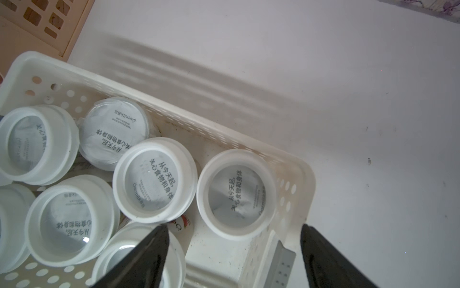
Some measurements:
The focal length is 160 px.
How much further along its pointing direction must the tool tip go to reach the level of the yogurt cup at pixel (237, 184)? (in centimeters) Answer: I'd say 4.9 cm.
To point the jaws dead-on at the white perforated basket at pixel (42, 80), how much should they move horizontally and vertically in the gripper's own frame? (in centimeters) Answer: The gripper should go 20.1 cm to the left and 6.7 cm up.
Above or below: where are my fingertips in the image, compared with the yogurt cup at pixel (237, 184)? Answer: In the image, the fingertips are below the yogurt cup at pixel (237, 184).
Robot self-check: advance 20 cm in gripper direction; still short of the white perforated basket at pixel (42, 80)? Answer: nope
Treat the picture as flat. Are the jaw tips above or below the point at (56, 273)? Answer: The jaw tips appear above the point at (56, 273) in the picture.
